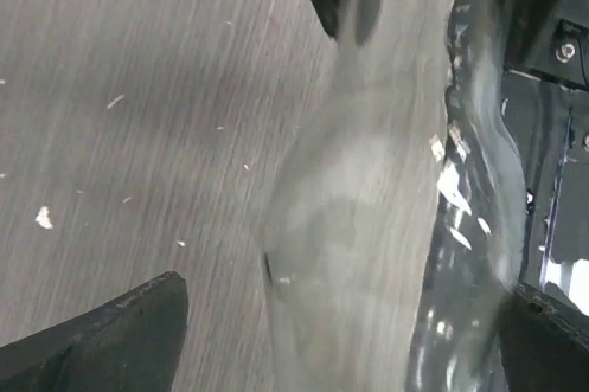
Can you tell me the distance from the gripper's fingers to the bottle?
approximately 55 millimeters
